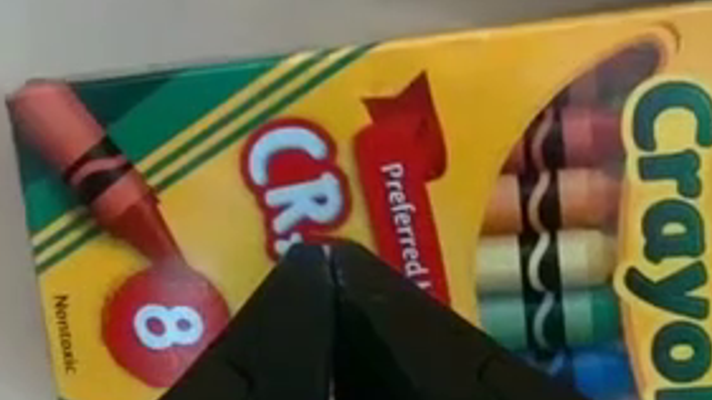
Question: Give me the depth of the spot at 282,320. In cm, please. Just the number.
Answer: 8.3

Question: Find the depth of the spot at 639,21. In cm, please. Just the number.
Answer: 10.4

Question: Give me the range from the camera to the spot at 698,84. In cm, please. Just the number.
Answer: 10.5

